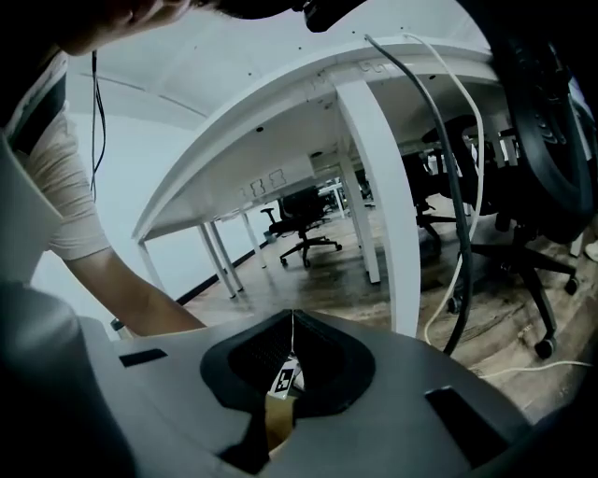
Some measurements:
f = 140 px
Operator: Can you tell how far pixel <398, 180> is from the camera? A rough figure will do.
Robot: about 17 cm
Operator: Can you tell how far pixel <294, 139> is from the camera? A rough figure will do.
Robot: about 34 cm
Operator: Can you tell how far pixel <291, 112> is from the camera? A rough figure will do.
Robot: about 20 cm
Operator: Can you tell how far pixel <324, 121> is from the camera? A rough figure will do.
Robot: about 27 cm
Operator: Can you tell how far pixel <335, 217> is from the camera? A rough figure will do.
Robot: about 326 cm
